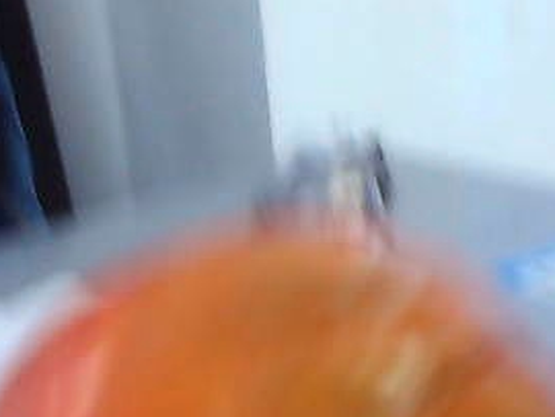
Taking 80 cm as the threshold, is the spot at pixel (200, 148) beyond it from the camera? no
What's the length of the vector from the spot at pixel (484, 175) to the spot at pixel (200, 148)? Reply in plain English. Approximately 25.1 cm.
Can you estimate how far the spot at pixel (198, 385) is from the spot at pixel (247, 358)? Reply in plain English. Just about 0.6 cm.
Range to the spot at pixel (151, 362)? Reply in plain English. Approximately 10.2 cm.
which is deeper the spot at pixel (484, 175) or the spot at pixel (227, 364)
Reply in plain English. That's the spot at pixel (484, 175).
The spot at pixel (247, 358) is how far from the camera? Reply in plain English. It's about 10.0 cm away.
